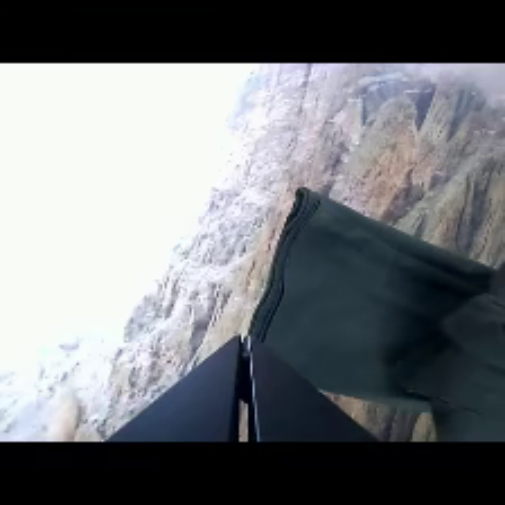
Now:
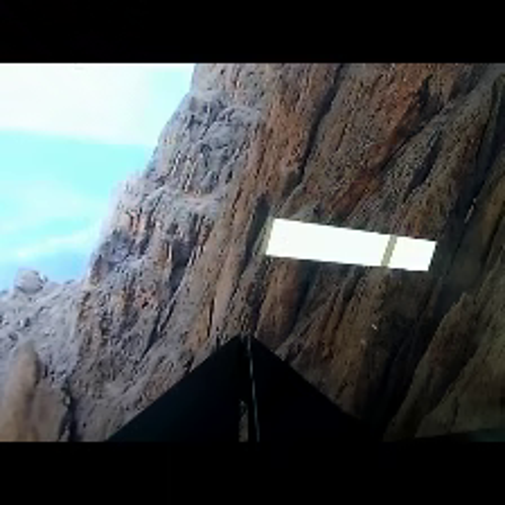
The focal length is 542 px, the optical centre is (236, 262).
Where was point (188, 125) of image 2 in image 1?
[208, 209]
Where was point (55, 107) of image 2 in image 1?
[103, 193]
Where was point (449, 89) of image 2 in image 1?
[429, 180]
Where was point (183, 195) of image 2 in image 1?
[204, 266]
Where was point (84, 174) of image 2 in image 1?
[123, 248]
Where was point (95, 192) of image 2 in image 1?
[131, 263]
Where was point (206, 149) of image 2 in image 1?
[223, 229]
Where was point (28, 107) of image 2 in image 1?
[82, 193]
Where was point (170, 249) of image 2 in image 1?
[192, 312]
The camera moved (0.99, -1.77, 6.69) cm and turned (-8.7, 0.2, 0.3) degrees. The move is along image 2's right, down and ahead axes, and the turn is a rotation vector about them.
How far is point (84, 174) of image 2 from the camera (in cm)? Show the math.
In image 1: (123, 248)
Lens distortion: small
Without the rotation = (123, 248) rotated by (8.7, -0.2, -0.3) degrees = (119, 165)
Disparity in x = 119 - 84 = 35 px
Pixels from centre = 119 - 236 = -117 px
Depth = (focal length · move right - pixels from centre · move ahead) / disparity = (542 · 0.99 - (-117) · 6.69) / 35 = (536.58 - (-782.73)) / 35 = 1319.31 / 35 = 37.7 cm
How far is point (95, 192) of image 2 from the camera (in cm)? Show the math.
In image 1: (131, 263)
Lens distortion: small
Without the rotation = (131, 263) rotated by (8.7, -0.2, -0.3) degrees = (128, 181)
Disparity in x = 128 - 95 = 33 px
Pixels from centre = 128 - 236 = -108 px
Depth = (focal length · move right - pixels from centre · move ahead) / disparity = (542 · 0.99 - (-108) · 6.69) / 33 = (536.58 - (-722.52)) / 33 = 1259.1 / 33 = 38.2 cm
